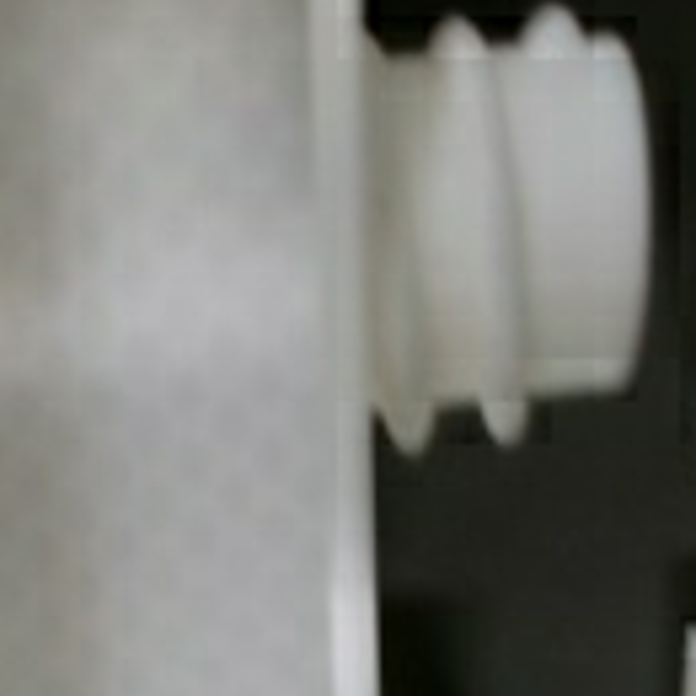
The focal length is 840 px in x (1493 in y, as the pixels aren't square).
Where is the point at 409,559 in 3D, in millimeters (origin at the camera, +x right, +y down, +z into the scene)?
(9, 18, 127)

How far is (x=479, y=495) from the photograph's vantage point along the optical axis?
0.125m

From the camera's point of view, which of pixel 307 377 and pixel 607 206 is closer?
pixel 607 206

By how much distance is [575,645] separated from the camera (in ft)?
0.430

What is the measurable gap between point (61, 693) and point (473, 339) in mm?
84

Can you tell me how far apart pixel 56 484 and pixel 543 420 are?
0.071m

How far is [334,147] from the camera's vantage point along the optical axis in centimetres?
6.7

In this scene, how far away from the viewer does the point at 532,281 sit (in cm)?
7.6

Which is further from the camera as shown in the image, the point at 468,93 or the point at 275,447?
the point at 275,447

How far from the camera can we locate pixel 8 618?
12.9 centimetres

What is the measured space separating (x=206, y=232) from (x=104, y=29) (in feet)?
0.063

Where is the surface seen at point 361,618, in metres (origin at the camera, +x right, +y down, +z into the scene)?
(0.001, 0.014, 0.077)

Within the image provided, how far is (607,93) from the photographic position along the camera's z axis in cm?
7.6

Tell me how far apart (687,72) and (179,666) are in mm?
88

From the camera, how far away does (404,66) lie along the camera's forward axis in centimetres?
7.8

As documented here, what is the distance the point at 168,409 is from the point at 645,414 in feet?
0.227

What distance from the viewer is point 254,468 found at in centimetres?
12.4

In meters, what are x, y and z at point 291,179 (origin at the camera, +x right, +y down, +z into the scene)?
(-0.008, -0.013, 0.114)

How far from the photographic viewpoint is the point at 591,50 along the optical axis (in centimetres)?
7.8

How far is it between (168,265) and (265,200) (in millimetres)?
14
